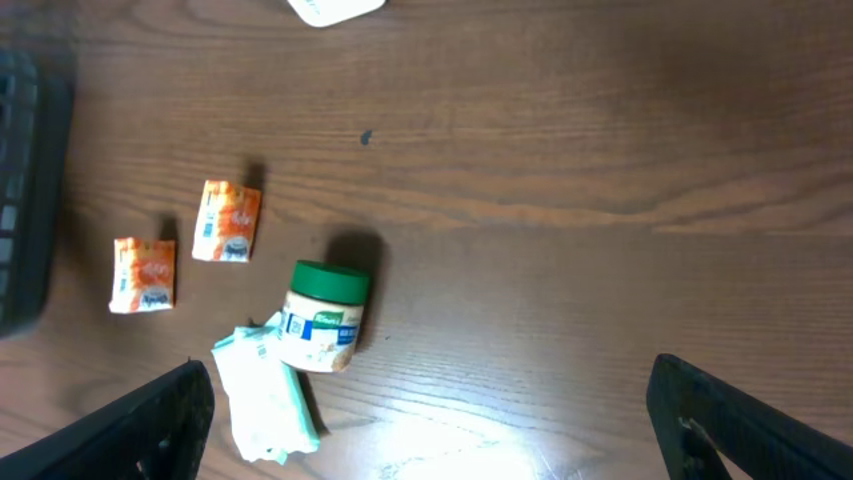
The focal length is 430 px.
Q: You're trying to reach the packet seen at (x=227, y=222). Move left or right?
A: left
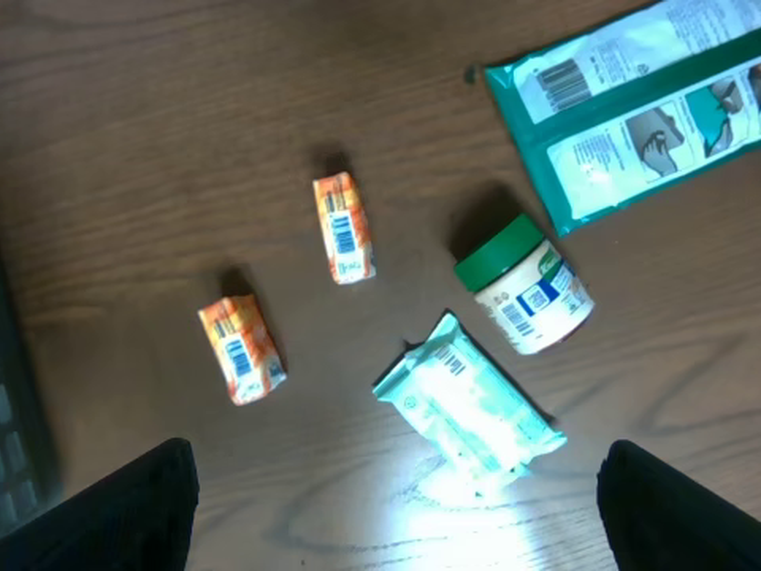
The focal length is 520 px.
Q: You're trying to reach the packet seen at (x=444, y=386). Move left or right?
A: right
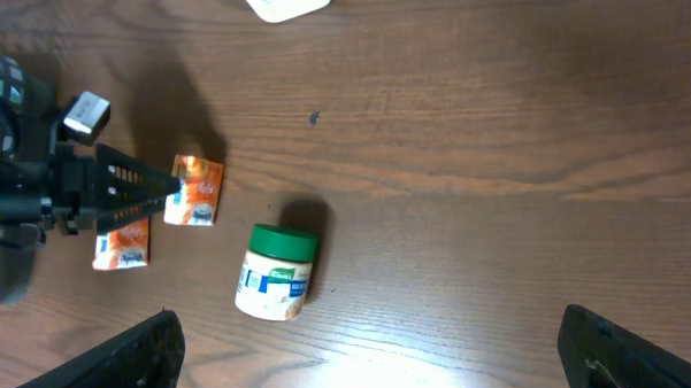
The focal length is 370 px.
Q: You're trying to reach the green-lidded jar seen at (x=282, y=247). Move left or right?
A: left
